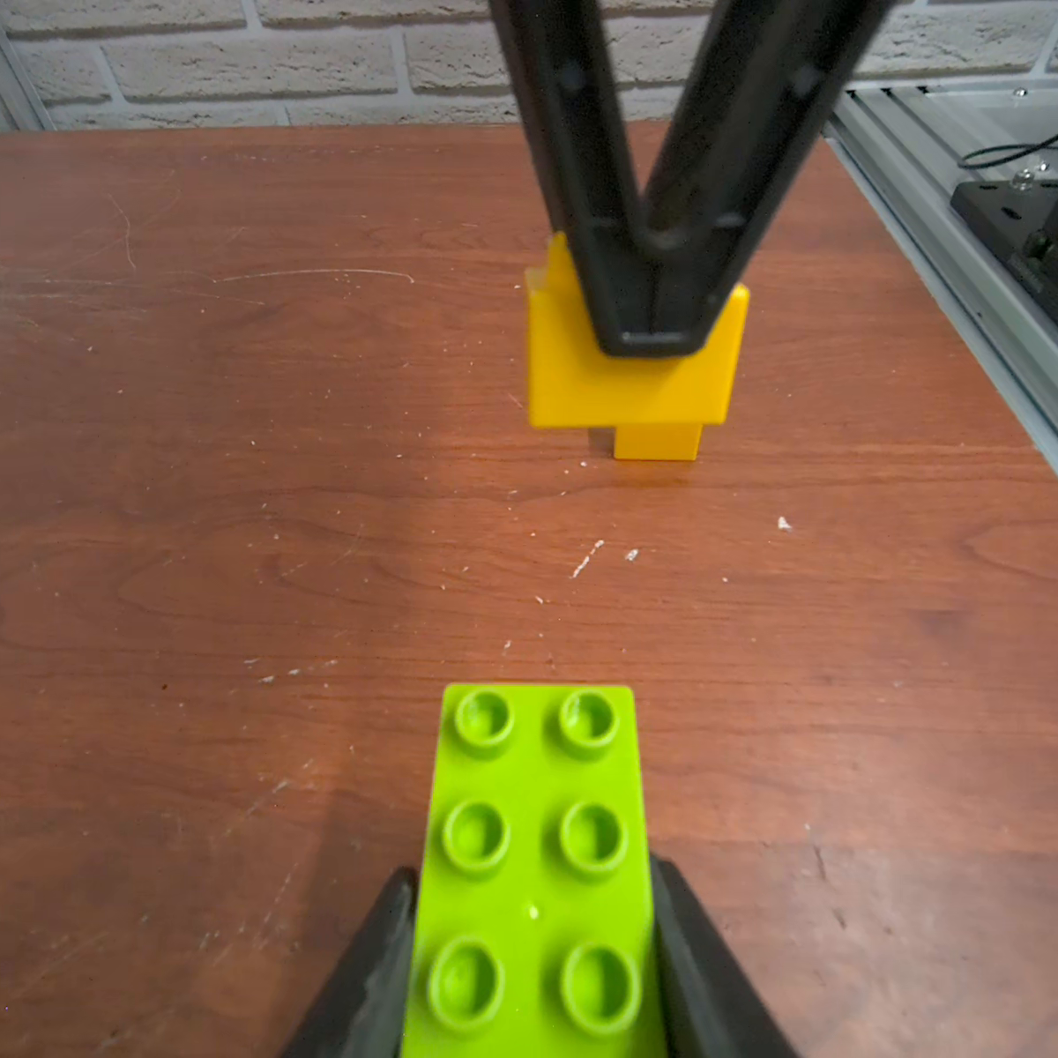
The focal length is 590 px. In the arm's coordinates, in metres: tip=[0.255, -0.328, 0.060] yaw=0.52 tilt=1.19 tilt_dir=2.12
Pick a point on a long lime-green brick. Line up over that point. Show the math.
Long lime-green brick: pixel (532, 852)
Going straight down, the gripper lands at: (539, 880)
Gap right in the image ≈ 0.000 m
Gap up in the image ≈ 0.001 m
Image right, in the arm's axes = (cos(yaw), sin(yaw)) = (cos(0.52), sin(0.52)) = (0.868, 0.497)
Image up, in the arm's axes = (-sin(yaw), cos(yaw)) = (-0.497, 0.868)
Move = gap right · image right + gap up · image up = 0.000 · (0.868, 0.497) + 0.001 · (-0.497, 0.868) = (0.000, 0.001) m
New position = tip + move = (0.255, -0.328) + (0.000, 0.001) = (0.255, -0.327) m
Distance to move = √(0.000² + 0.001²) = 0.001 m
Already lined up (within 0.02 m)? 0.001 < 0.02, so yes
